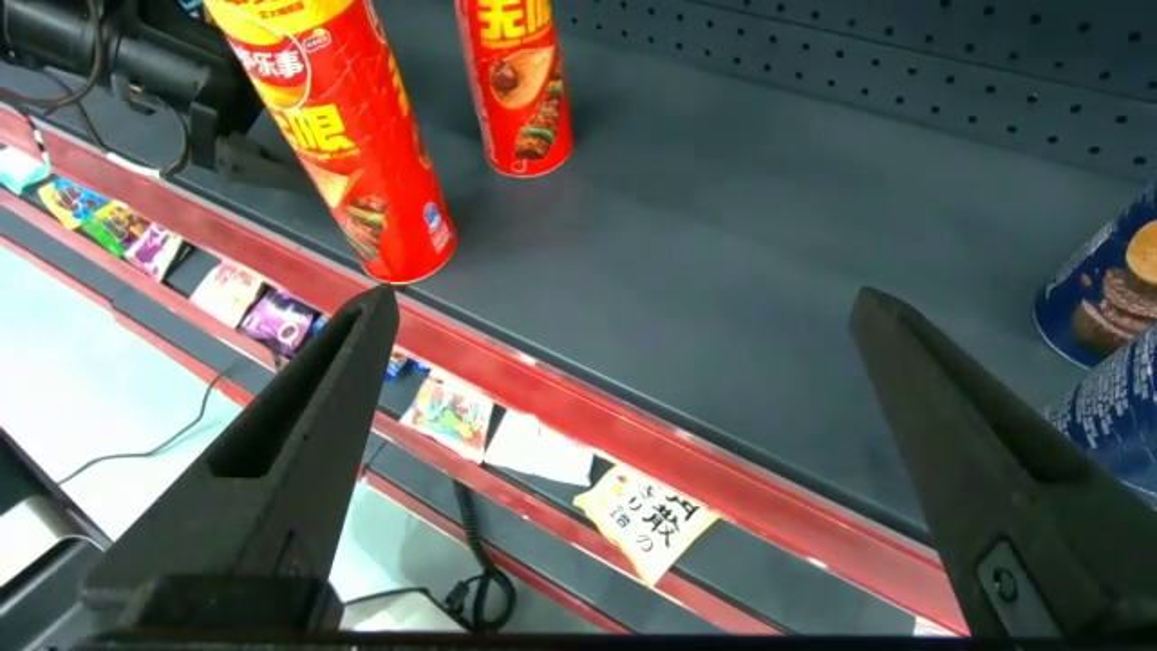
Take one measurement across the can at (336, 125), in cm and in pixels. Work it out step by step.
Real span ≈ 6.3 cm
Endpoints: (295, 151), (402, 86)
Span in pixels = √((402 − 295)² + (151 − 86)²) = 125 px
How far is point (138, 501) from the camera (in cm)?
130.0
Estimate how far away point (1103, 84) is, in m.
0.360
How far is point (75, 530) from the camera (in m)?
0.414
